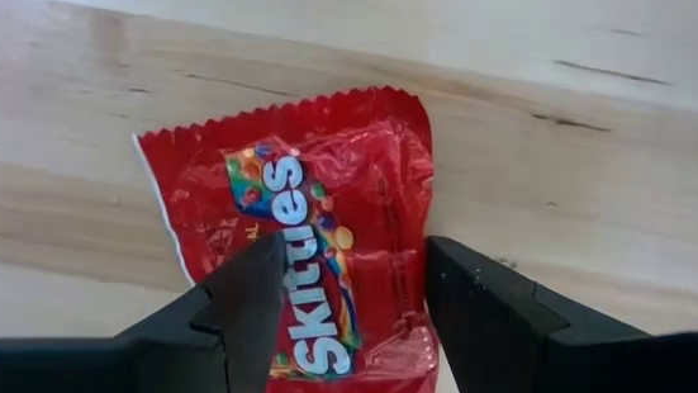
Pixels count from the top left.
### How far is the red candy packet at (340,174) from me, looking through this camera? Round it.
0.09 m

### How far is the surface at (261,325) from me, looking through this camera? Round it.
0.08 m

### How far is the surface at (488,140) from me, looking through this camera? Round it.
0.10 m

### How far is the surface at (597,359) from me, looking through this camera? Round it.
0.05 m

### How far is the surface at (84,309) from me, looking through this camera? Round it.
0.12 m

### How far is the surface at (127,252) from me, looking through this camera? Round it.
0.11 m

### Is it more than 0.22 m from the camera to the surface at (99,179)? (Y/N)
N

